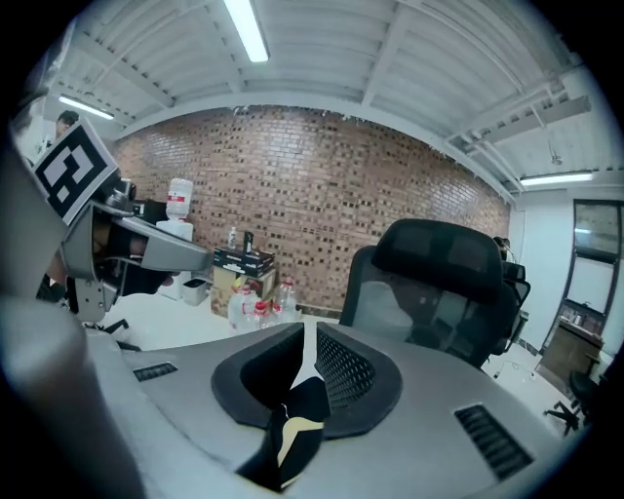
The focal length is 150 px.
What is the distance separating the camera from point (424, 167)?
1.747 m

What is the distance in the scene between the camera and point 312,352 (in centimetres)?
133.7

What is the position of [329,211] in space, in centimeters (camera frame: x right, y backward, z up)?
(28.8, -186.0, 49.1)

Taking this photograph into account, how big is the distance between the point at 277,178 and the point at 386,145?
5.351 ft

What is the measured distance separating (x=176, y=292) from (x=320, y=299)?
1941mm

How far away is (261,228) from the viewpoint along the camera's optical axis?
6.265 ft

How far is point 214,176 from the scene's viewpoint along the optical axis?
1841 mm

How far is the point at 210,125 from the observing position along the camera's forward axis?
1.723 m

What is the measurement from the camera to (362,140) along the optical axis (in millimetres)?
1721

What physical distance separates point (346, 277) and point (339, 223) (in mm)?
727

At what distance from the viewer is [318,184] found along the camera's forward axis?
181.8 cm

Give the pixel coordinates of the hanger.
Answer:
[288,440]

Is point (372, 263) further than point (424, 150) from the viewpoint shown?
No

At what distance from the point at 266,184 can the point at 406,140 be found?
2183 millimetres

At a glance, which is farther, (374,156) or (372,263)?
(374,156)

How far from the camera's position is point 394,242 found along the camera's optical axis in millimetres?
430

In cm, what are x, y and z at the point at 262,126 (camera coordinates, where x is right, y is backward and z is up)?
(-62.5, -172.0, 177.7)

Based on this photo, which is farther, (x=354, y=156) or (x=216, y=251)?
(x=354, y=156)
